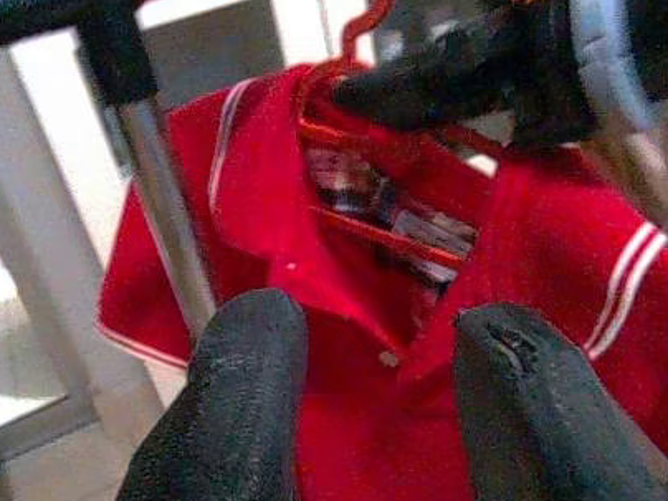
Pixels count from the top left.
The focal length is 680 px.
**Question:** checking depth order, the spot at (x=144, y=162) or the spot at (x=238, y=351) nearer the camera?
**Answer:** The spot at (x=238, y=351).

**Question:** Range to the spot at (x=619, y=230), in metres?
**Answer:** 0.253 m.

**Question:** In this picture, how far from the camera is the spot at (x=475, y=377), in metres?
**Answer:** 0.087 m.

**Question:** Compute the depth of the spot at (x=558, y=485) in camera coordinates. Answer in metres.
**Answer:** 0.062 m.

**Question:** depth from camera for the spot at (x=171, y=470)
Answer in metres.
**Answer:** 0.063 m.

